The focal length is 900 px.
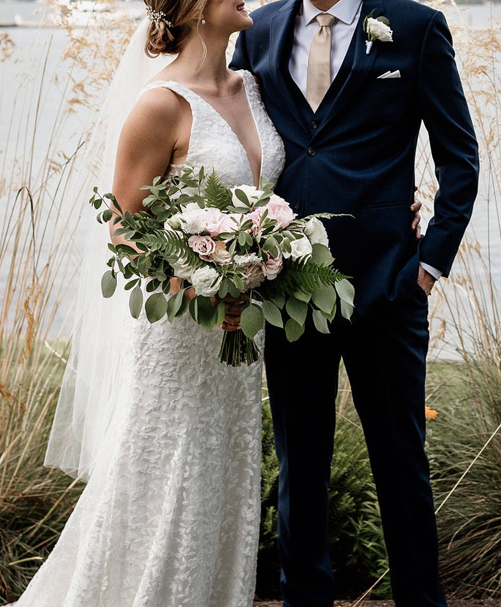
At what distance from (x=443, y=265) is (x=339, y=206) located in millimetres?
359

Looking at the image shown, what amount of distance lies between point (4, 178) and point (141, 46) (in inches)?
47.0

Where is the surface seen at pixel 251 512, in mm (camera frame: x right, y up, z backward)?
(3, -627, -2717)

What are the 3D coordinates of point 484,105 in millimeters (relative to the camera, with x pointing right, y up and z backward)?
(965, 817, -3652)

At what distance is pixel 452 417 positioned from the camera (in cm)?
377

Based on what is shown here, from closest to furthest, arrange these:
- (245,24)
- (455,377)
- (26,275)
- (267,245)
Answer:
1. (267,245)
2. (245,24)
3. (26,275)
4. (455,377)

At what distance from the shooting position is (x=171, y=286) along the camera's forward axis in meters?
2.46

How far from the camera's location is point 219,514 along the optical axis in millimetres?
2645

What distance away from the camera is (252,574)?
2.73m

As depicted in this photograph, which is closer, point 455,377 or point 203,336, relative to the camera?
point 203,336

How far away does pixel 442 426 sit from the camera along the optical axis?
3.77 meters

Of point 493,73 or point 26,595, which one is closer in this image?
point 26,595

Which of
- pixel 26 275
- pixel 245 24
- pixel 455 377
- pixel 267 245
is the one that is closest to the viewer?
pixel 267 245

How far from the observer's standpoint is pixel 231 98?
8.50 feet

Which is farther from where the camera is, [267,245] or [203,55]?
[203,55]

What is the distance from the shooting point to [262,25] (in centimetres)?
272

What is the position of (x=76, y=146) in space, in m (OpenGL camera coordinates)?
(-0.69, 0.62, -3.57)

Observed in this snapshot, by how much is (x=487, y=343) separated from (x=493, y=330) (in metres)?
0.10

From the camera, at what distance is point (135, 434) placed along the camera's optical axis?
2.56 metres

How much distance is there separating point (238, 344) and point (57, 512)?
150cm

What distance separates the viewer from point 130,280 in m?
2.59

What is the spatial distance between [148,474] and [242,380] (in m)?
0.38

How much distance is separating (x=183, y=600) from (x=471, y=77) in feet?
7.50
